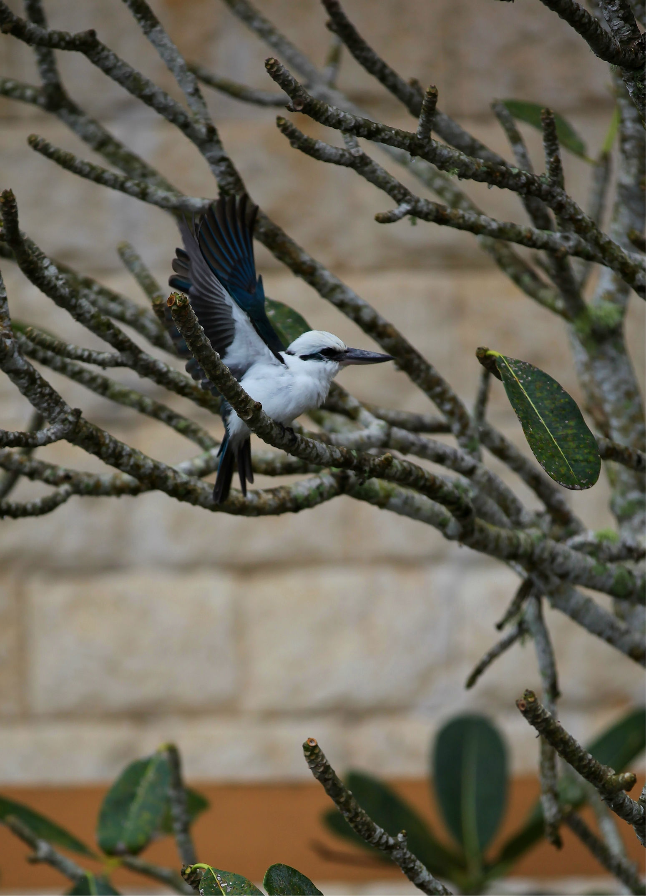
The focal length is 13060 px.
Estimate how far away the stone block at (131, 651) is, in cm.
1866.6
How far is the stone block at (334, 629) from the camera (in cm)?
1866.2
